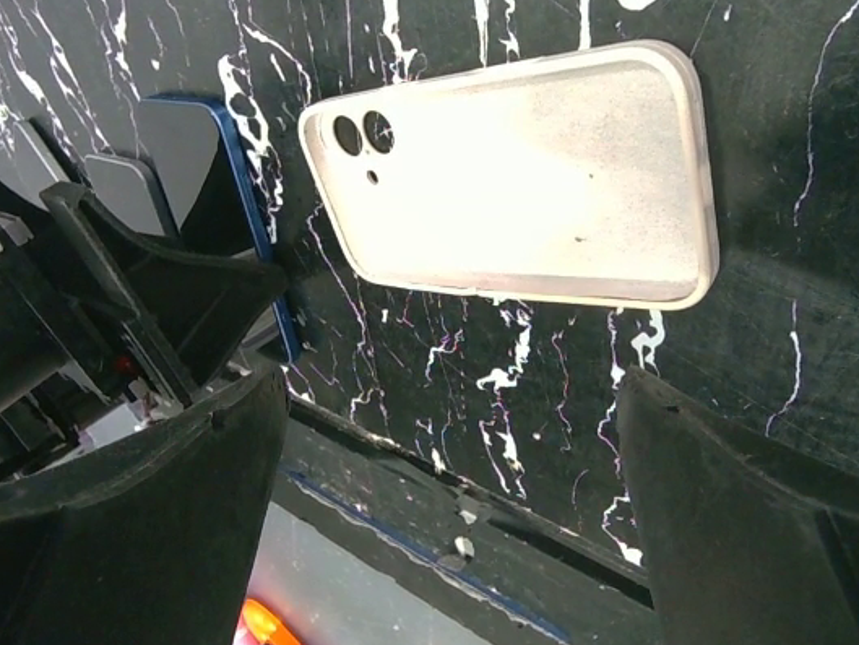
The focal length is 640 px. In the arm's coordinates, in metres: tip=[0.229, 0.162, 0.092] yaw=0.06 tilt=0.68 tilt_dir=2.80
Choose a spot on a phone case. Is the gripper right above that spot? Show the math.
Phone case: pixel (539, 179)
Going straight down, the gripper lands at: (599, 242)
Offset right in the picture ≈ -0.023 m
Offset up in the picture ≈ 0.015 m
Picture right, in the arm's axes = (cos(yaw), sin(yaw)) = (cos(0.06), sin(0.06)) = (0.998, 0.060)
Picture up, in the arm's axes = (-sin(yaw), cos(yaw)) = (-0.060, 0.998)
Move = offset right * picture right + offset up * picture up = -0.023 * (0.998, 0.060) + 0.015 * (-0.060, 0.998) = (-0.024, 0.014) m
Target = tip + move = (0.229, 0.162) + (-0.024, 0.014) = (0.205, 0.176) m
Distance to move = sqrt((-0.024)^2 + 0.014^2) = 0.028 m
Lined up (within 0.02 m)? 0.028 >= 0.02, so no
